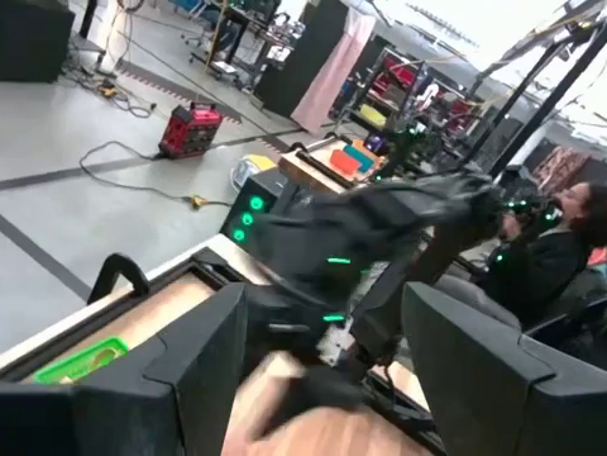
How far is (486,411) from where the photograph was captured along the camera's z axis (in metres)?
0.070

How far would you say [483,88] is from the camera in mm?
4788

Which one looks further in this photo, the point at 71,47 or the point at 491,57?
the point at 491,57

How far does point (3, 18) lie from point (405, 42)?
4.004 m

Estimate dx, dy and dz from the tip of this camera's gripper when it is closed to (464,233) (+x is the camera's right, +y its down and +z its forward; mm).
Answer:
(223, -12, 482)

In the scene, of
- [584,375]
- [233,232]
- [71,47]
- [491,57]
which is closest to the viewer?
[584,375]

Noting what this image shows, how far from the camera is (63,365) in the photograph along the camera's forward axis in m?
0.460

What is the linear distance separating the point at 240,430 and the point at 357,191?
39.0cm

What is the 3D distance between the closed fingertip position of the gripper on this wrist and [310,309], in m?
0.294

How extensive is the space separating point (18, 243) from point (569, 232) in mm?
2490

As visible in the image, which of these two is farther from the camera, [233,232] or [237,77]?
[237,77]

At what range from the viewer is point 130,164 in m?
2.877

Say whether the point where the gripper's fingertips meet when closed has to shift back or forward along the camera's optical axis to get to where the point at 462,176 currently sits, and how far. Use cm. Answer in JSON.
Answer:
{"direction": "forward", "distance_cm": 41.4}

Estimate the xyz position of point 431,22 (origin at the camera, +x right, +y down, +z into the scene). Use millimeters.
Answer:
(1473, -2364, 4740)

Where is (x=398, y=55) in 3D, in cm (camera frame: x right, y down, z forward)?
(113.7, -206.3, 492.5)

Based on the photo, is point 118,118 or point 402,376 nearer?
point 402,376

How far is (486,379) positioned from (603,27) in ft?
6.112

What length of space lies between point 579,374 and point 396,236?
35.3cm

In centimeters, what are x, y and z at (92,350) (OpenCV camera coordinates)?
(-26.1, 15.1, 49.6)

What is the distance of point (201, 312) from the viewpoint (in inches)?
3.33

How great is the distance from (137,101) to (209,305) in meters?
4.249

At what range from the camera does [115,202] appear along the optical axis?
2414 millimetres

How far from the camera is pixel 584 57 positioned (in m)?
1.481

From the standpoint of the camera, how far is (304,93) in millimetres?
5526

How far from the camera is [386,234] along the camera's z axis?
0.407 meters

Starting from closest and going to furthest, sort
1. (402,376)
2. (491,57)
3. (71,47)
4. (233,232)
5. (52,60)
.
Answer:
(402,376)
(233,232)
(52,60)
(71,47)
(491,57)

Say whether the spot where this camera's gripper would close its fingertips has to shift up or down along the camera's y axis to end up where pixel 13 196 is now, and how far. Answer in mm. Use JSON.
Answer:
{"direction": "up", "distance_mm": 176}
